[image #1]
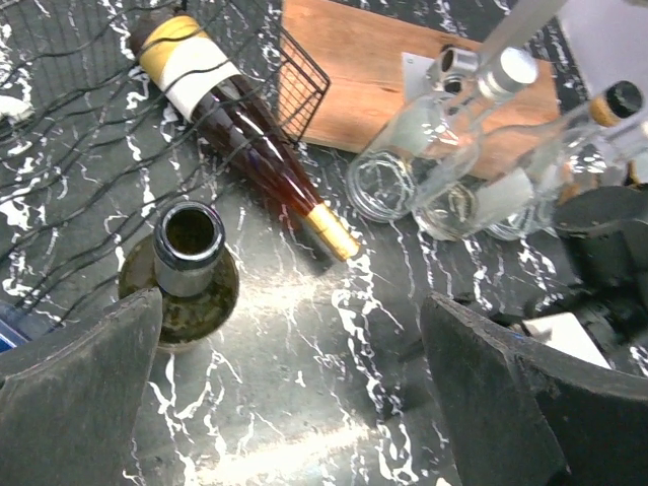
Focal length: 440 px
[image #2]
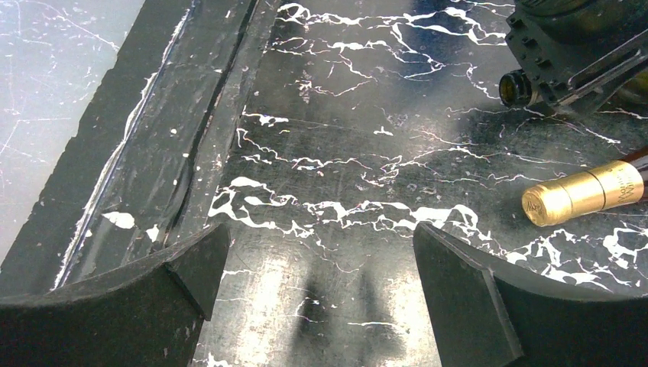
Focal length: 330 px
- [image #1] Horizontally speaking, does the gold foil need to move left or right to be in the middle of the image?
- right
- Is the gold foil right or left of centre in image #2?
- right
